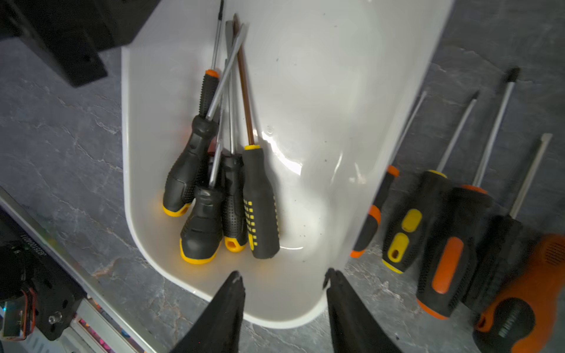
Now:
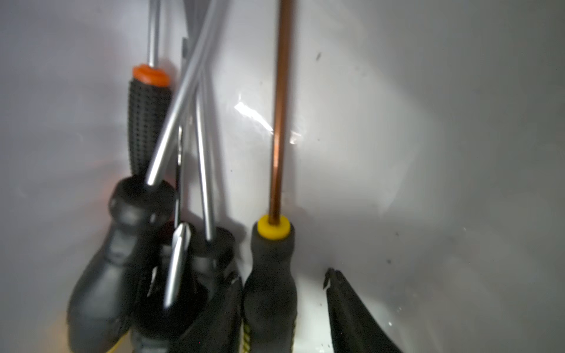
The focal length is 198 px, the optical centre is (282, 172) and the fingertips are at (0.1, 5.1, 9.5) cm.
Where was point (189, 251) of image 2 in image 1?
[222, 157]
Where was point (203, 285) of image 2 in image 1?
[228, 178]
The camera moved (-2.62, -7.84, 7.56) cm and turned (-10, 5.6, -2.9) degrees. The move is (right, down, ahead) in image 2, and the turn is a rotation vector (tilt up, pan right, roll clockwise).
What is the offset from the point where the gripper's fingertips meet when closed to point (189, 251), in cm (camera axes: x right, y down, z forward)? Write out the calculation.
Same point in image 1: (222, 157)
Lens distortion: small
Corrected for the turn = (222, 157) rotated by (10, -5.6, 2.9) degrees = (200, 116)
Parallax in y = 116 − 251 = -135 px
Pixels from centre = 116 − 172 = -56 px
Depth = (focal length × move down − pixels from centre × move ahead) / parallax = (198 × (-7.84) − (-56) × 7.56) / (-135) = (-1552.32 − (-423.36)) / (-135) = -1128.96 / (-135) = 8.4 cm
Right of the camera ≈ -4.0 cm
Down from the camera ≈ 3.1 cm
From the fingertips = (right, down, depth) − fingertips = (-4.0, 3.1, 8.4) − (0.1, 5.1, 9.5) = (-4.1, -2.0, -1.1) cm
Is that point where the fingertips would close? no
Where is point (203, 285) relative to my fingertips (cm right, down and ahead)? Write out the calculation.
Same point in image 1: (228, 178)
Lens distortion: small
Corrected for the turn = (228, 178) rotated by (10, -5.6, 2.9) degrees = (206, 139)
Parallax in y = 139 − 285 = -146 px
Pixels from centre = 139 − 172 = -33 px
Depth = (focal length × move down − pixels from centre × move ahead) / parallax = (198 × (-7.84) − (-33) × 7.56) / (-146) = (-1552.32 − (-249.48)) / (-146) = -1302.84 / (-146) = 8.9 cm
Right of the camera ≈ -3.6 cm
Down from the camera ≈ 4.7 cm
From the fingertips = (right, down, depth) − fingertips = (-3.6, 4.7, 8.9) − (0.1, 5.1, 9.5) = (-3.7, -0.4, -0.6) cm
Is that point where the fingertips would close? maybe
